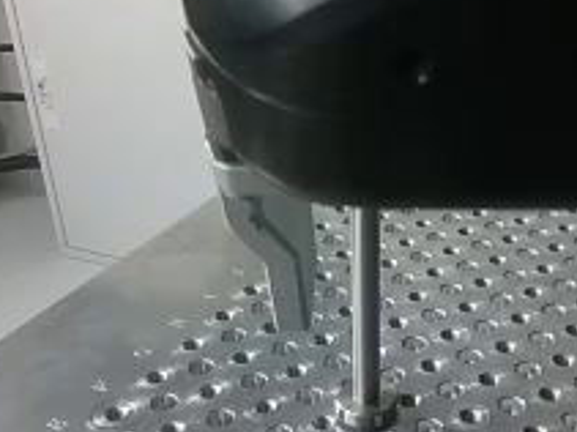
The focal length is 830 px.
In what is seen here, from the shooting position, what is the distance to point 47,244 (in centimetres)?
186.8

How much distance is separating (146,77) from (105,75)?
8.4 centimetres

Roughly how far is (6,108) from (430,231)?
1.792 metres

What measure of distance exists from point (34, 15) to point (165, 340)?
1.382 meters

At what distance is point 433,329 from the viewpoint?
29.1cm

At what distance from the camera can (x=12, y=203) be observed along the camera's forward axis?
205.9 cm

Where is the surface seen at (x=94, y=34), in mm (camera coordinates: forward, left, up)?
(1518, 331, 312)

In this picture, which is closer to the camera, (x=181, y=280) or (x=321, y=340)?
(x=321, y=340)

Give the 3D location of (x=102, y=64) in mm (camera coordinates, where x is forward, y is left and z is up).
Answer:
(1540, 323, 265)

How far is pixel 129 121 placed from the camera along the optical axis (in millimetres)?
1577

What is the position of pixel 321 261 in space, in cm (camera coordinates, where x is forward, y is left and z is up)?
(34.5, -1.4, -1.9)

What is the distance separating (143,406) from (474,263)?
14.5 centimetres

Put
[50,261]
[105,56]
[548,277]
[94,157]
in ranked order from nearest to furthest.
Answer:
[548,277]
[105,56]
[94,157]
[50,261]

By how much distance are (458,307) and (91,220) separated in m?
1.502

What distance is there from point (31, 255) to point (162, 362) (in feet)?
5.322

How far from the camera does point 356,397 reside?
248 millimetres

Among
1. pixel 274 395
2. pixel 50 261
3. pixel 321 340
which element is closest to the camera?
pixel 274 395

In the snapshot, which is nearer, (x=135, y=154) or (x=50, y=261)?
(x=135, y=154)

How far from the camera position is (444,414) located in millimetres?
249

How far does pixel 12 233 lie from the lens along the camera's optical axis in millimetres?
1922

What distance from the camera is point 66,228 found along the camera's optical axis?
1.776 m

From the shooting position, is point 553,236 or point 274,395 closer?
point 274,395

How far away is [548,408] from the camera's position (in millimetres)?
248
